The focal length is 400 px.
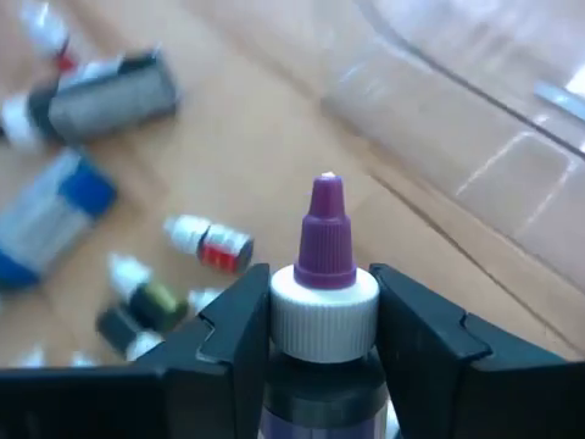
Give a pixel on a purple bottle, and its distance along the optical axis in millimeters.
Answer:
[324, 264], 87 millimeters

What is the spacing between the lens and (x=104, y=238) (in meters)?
0.226

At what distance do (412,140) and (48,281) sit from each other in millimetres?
222

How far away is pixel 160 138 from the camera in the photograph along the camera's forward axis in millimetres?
248

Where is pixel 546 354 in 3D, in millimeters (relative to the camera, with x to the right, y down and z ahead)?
(40, 21, 62)

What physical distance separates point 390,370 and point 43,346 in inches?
7.63

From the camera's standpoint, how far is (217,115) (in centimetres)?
25.1

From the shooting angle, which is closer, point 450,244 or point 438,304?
point 438,304

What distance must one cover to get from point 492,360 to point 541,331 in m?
0.162

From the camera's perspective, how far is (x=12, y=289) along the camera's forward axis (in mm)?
206

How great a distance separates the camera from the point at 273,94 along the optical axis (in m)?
0.254

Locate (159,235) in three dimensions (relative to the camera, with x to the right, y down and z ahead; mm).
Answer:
(-75, 9, 223)

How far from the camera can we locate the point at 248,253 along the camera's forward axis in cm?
20.8

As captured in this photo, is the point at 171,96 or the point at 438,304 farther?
the point at 171,96

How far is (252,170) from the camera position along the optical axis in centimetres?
23.5

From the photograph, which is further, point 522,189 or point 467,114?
point 467,114

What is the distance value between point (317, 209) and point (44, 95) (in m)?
0.218

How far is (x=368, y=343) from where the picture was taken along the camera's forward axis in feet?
0.289
